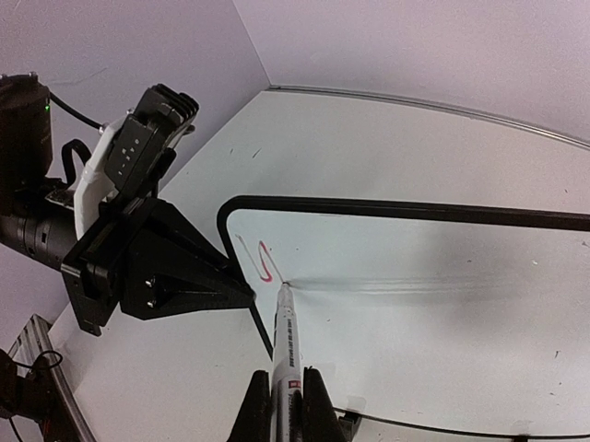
Give me the depth of the spot at pixel (170,134). In inches, please.
5.1
Give me the depth of the spot at pixel (236,79). In inches, please.
27.1
Give me the depth of the spot at pixel (194,359). In inches, please.
13.6
Give me the depth of the spot at pixel (136,276). In inches, please.
6.7
Give me the depth of the spot at pixel (99,20). In inches, please.
16.2
Give me the depth of the spot at pixel (193,416). In inches, please.
11.8
is the spot at pixel (431,57) further away than 30 in from cam
(yes/no)
No
distance the spot at pixel (236,79) and the spot at pixel (431,57)
In inches, please.
17.4
